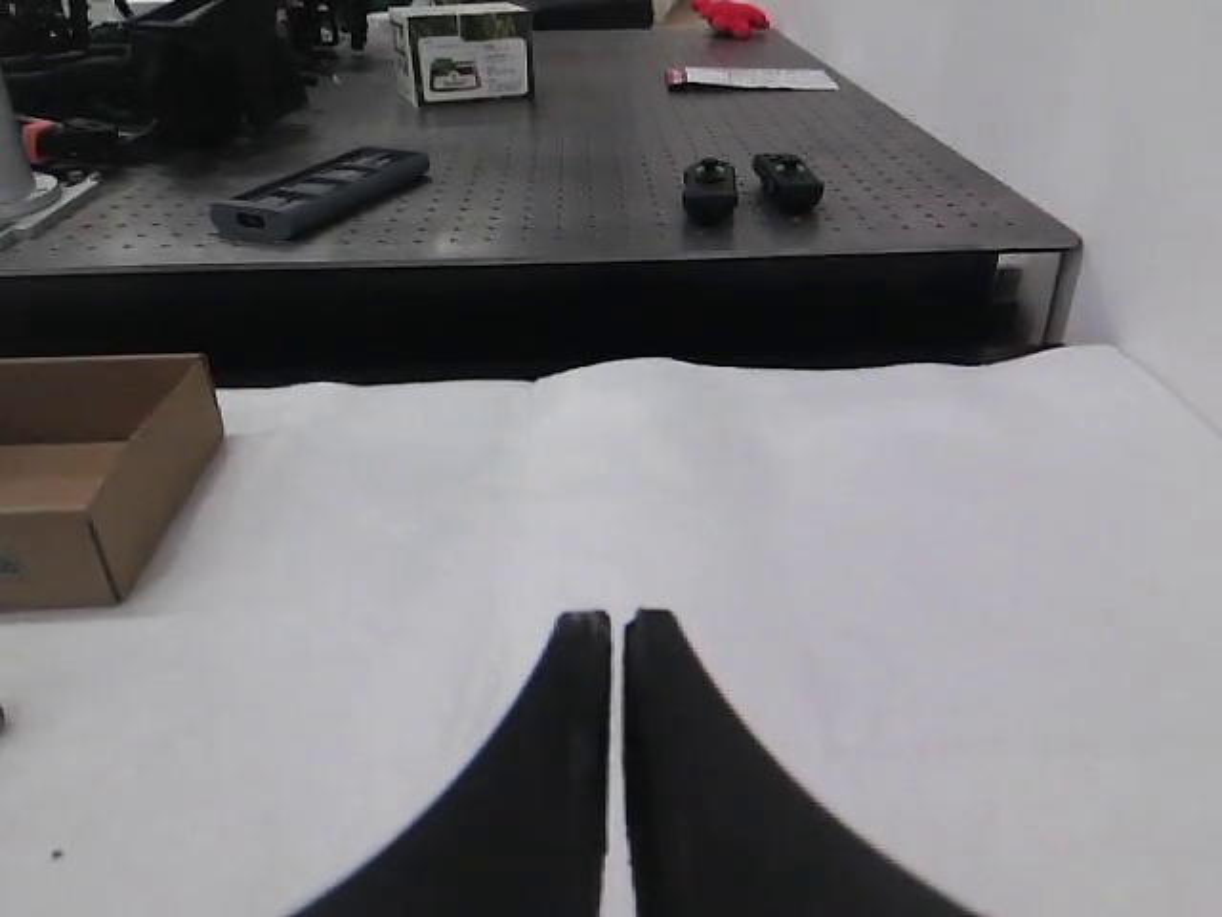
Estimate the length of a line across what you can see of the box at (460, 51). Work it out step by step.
Real size ≈ 15.2 cm
Edges: (397, 57), (532, 46)
Size in pixels = √((532 − 397)² + (57 − 46)²) = 135 px
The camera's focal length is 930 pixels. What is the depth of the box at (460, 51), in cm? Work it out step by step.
Depth = focal length × real size / size in pixels = 930 × 15.2 / 135 = 104.7 cm
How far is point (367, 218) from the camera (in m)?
0.695
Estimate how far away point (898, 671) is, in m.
0.349
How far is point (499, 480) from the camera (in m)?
0.458
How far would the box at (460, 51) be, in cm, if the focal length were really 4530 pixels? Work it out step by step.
Depth = focal length × real size / size in pixels = 4530 × 15.2 / 135 = 510.0 cm
